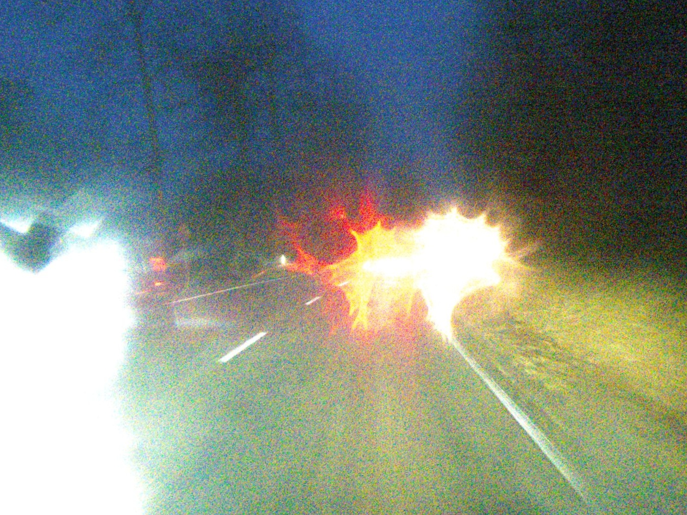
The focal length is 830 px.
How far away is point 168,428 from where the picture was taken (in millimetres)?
7019

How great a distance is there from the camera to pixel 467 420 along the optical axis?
24.6ft

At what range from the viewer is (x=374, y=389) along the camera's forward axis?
9.05 metres

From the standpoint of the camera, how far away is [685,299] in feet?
36.1

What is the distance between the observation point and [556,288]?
16931 millimetres

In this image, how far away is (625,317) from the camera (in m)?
11.6

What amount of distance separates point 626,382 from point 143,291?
6.32 metres

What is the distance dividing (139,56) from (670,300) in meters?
29.1

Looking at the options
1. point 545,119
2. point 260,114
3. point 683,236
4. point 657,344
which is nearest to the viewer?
point 657,344

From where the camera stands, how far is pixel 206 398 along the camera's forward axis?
330 inches

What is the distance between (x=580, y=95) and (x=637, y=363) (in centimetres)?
1836

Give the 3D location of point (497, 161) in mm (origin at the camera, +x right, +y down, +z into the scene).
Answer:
(8089, -4800, 43339)

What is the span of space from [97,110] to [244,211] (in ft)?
63.9

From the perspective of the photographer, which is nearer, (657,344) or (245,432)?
(245,432)

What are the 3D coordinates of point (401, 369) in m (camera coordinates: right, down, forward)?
(0.74, 1.37, 10.67)

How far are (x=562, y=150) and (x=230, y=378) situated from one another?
63.8 feet

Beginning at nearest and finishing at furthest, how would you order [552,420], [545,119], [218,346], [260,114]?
1. [552,420]
2. [218,346]
3. [545,119]
4. [260,114]

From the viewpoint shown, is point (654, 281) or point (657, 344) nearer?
point (657, 344)

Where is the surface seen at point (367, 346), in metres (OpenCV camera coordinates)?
(0.37, 1.31, 12.84)

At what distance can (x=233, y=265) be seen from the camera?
2145 inches

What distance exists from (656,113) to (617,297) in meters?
10.6

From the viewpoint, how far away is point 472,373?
10.2m
